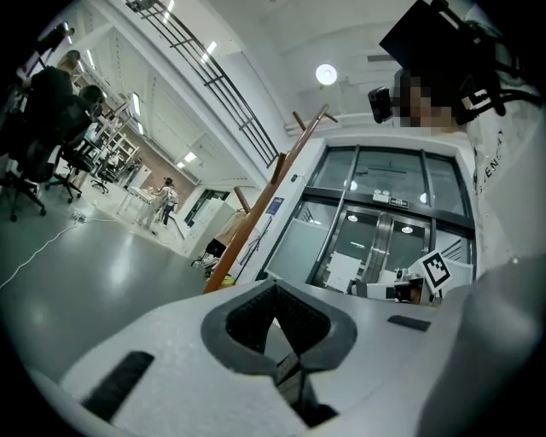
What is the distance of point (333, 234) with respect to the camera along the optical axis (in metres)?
2.26

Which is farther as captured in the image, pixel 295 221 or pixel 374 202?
pixel 295 221

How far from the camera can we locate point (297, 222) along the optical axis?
283.6cm

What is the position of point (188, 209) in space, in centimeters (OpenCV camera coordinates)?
(-464.9, -42.8, 630.2)

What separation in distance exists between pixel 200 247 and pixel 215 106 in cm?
326.8

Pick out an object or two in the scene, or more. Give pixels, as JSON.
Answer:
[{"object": "black strap", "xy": [291, 376]}]

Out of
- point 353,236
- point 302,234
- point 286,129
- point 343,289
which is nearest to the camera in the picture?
point 343,289

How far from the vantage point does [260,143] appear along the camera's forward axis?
343.0 centimetres

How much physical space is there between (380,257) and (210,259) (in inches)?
110.52

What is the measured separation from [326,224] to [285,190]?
1.22 m

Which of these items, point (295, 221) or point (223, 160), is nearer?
point (295, 221)

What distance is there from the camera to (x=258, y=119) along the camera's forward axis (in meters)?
3.17

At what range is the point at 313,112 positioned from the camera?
339.9 centimetres

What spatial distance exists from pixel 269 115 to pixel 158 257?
4685mm

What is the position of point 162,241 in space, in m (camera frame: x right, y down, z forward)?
(-2.970, 0.659, 2.775)

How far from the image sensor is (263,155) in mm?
3613

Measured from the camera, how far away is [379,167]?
8.442 feet

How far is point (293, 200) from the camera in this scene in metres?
2.88
